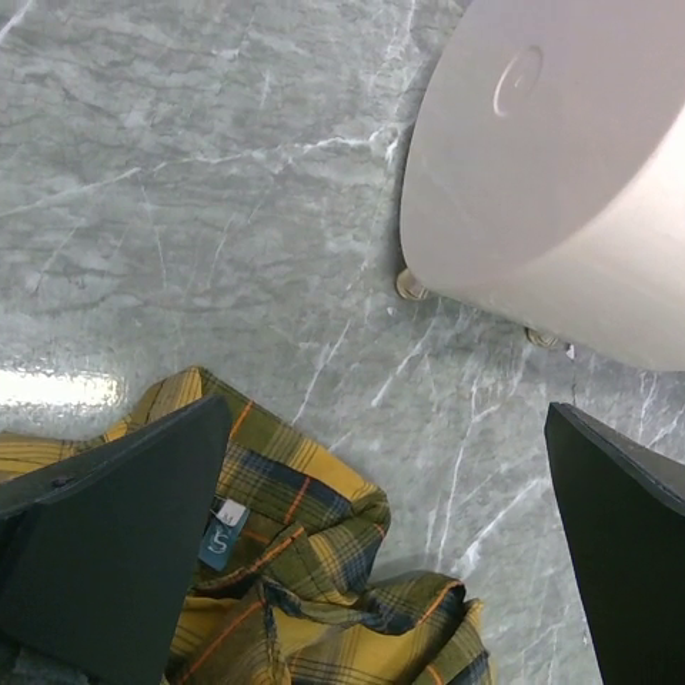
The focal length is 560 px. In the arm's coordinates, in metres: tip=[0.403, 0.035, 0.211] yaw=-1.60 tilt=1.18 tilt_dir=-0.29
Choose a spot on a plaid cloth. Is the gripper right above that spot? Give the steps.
Plaid cloth: at (293, 612)
Spot straight below the gripper: (214, 440)
Offset right in the image ≈ 0.024 m
Offset up in the image ≈ -0.079 m
Image right, in the arm's axes = (cos(yaw), sin(yaw)) = (cos(-1.60), sin(-1.60)) = (-0.029, -1.000)
Image up, in the arm's axes = (-sin(yaw), cos(yaw)) = (1.000, -0.029)
Move = offset right · image right + offset up · image up = 0.024 · (-0.029, -1.000) + (-0.079) · (1.000, -0.029) = (-0.080, -0.022) m
New position = tip + move = (0.403, 0.035) + (-0.080, -0.022) = (0.323, 0.013) m
Length of the move = √((-0.080)² + (-0.022)²) = 0.083 m
Lined up (within 0.02 m)? 0.083 ≥ 0.02, so no
